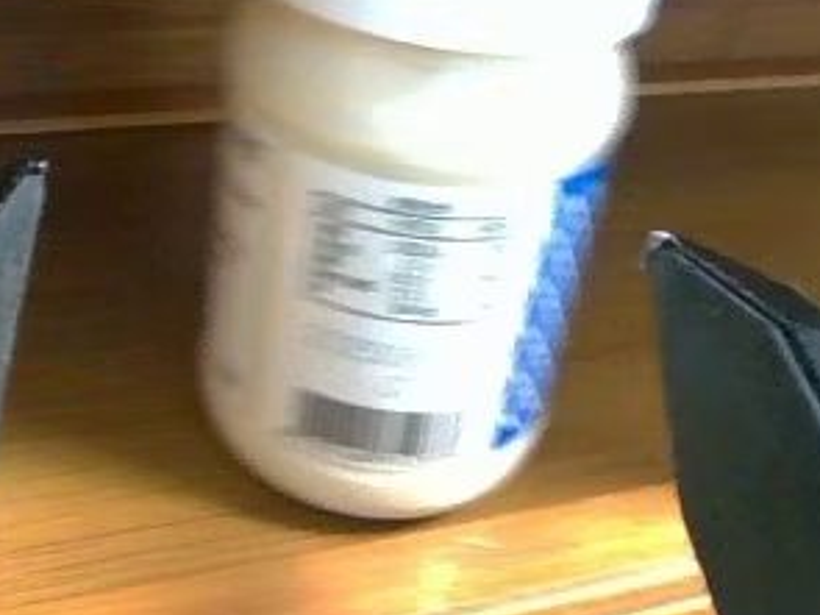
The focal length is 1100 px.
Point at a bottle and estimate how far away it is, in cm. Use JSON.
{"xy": [432, 171], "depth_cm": 14.1}
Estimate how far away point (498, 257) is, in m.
0.15
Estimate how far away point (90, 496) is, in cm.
17.3
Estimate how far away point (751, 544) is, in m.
0.09
